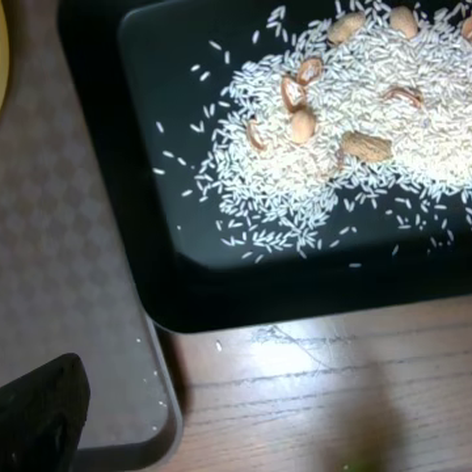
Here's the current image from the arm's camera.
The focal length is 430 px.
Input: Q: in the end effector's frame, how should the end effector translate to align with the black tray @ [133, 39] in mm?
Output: Left 87 mm, up 72 mm
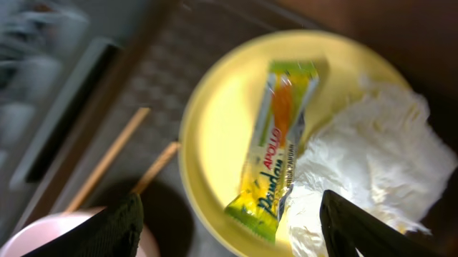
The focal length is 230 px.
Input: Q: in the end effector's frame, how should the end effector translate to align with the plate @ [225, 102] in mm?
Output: Left 2 mm, up 7 mm
